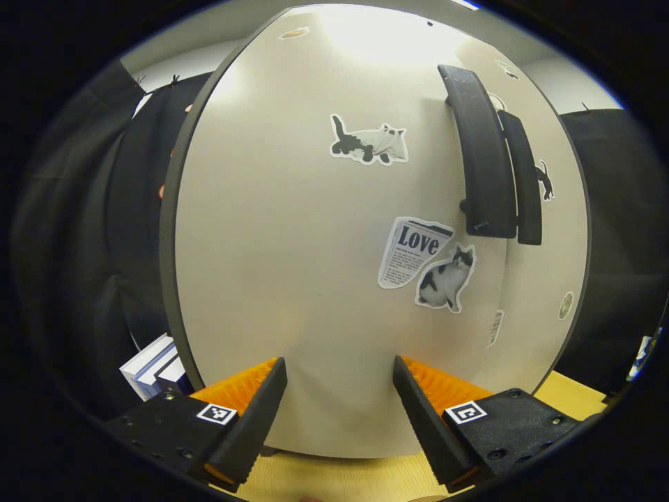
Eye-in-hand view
what is distance of the spot at column 428, row 111 to the camera
Round it. -> about 14 centimetres
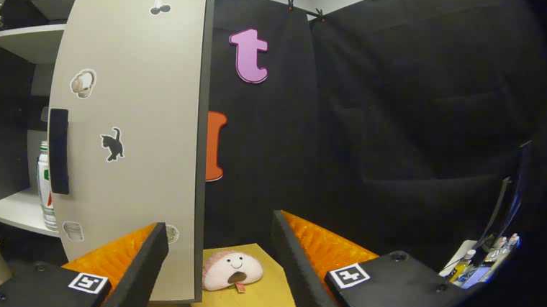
what is distance of the spot at column 186, row 282 to the camera
Round it. -> about 38 centimetres
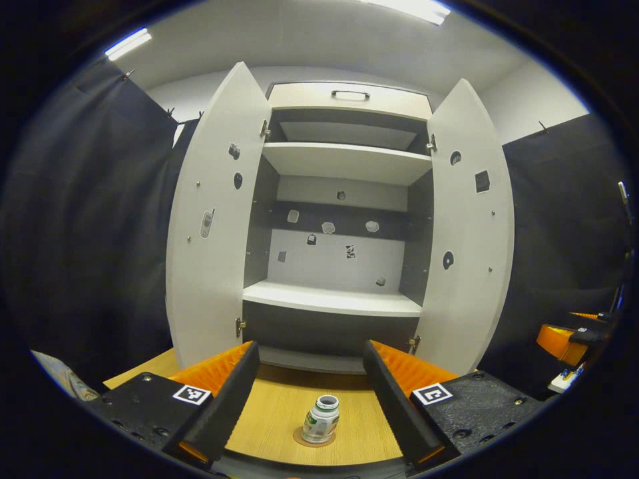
what is distance of the spot at column 191, row 187 to the camera
Round it. -> about 27 centimetres
